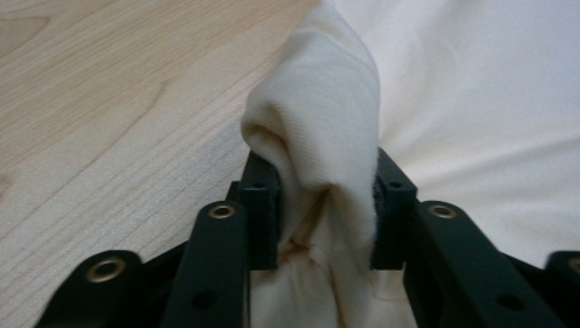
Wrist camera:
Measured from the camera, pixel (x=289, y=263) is 8.6 centimeters away.
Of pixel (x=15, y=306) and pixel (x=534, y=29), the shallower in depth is pixel (x=15, y=306).
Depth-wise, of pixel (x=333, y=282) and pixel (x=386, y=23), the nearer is pixel (x=333, y=282).
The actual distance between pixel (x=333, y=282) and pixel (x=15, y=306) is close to 9.5 centimeters.
